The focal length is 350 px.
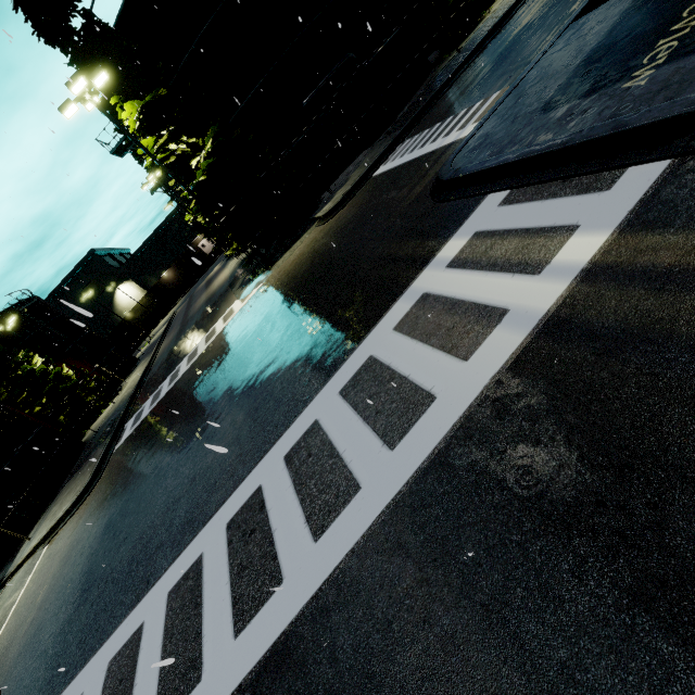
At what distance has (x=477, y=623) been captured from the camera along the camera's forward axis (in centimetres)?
251

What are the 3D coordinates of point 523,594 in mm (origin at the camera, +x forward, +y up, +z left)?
(2426, -1725, -1232)

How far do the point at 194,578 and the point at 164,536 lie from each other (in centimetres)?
213

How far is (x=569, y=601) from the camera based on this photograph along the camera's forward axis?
88.3 inches

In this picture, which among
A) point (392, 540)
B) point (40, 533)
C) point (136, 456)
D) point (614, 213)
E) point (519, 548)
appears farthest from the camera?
point (40, 533)

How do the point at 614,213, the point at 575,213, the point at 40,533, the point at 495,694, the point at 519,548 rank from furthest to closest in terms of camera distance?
the point at 40,533 > the point at 575,213 > the point at 614,213 > the point at 519,548 > the point at 495,694

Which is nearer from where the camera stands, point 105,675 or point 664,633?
point 664,633

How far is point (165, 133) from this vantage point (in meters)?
15.6

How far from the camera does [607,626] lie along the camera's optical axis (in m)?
2.06

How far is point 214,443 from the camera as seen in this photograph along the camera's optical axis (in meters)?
8.26

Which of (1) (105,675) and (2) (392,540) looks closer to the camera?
(2) (392,540)

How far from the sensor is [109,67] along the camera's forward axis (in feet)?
50.9

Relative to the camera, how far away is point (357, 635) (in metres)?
3.05

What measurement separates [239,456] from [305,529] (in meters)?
3.04

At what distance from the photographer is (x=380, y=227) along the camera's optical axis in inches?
384

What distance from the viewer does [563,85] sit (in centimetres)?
659

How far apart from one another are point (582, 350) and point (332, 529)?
3244 millimetres

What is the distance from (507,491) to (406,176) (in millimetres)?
10659

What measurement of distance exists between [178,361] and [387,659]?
20479 mm

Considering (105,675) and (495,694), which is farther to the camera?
(105,675)

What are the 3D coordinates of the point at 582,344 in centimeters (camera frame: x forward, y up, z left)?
(329, 3, -223)

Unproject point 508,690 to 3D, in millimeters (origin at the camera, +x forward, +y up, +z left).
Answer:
(2180, -2149, -1012)

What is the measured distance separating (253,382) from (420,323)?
17.2 ft
